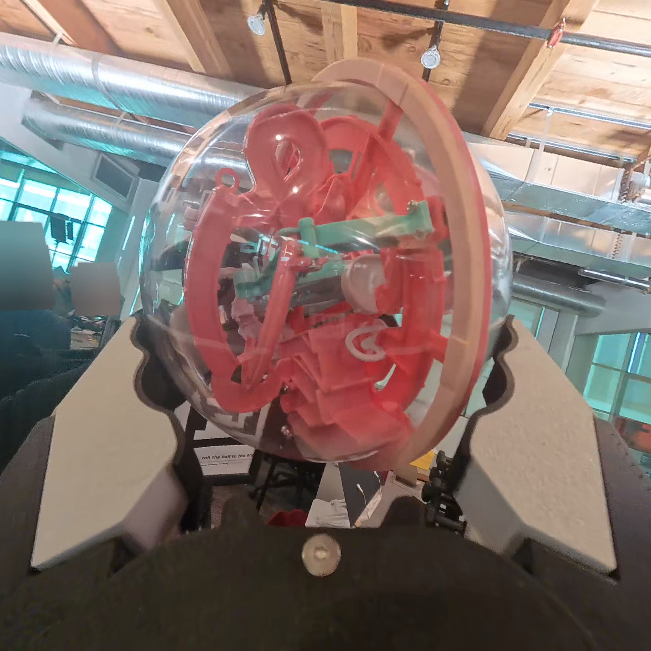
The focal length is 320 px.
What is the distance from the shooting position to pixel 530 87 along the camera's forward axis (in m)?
2.053

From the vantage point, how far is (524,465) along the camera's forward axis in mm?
67

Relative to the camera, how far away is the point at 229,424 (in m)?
0.109

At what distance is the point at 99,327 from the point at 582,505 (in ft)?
7.936

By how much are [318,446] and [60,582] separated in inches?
2.64

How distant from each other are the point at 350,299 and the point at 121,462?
0.221ft

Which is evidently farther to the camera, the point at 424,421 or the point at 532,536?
the point at 424,421

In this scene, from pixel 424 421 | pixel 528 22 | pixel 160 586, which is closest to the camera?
pixel 160 586

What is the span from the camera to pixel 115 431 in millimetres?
73

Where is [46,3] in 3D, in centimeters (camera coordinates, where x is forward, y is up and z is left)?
(264.1, 258.5, 224.6)

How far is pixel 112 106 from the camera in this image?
3.073 meters

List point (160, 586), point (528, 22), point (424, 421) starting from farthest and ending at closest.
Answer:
1. point (528, 22)
2. point (424, 421)
3. point (160, 586)

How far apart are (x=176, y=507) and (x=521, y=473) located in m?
0.072

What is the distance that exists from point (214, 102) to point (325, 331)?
3.273 m

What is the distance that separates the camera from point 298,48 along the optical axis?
2.645 meters

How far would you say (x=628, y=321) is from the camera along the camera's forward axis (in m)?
3.830

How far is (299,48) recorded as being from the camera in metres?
2.642

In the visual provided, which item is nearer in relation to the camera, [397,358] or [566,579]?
[566,579]

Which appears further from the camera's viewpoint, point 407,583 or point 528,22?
point 528,22

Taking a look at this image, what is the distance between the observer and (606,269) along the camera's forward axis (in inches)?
127.30

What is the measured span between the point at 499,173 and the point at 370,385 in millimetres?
2905

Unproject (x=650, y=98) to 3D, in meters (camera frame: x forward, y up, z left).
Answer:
(2.193, 1.517, -2.178)

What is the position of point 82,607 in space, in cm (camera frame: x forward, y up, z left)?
(4.4, -3.9, 3.4)
